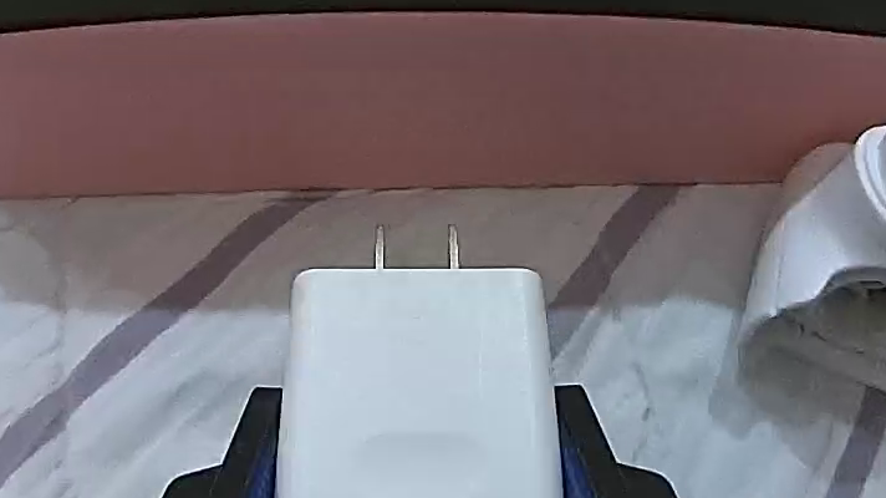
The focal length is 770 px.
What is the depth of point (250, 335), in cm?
14.1
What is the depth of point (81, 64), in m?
0.129
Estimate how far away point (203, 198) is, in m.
0.159
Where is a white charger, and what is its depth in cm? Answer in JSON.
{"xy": [417, 440], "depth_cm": 10.1}
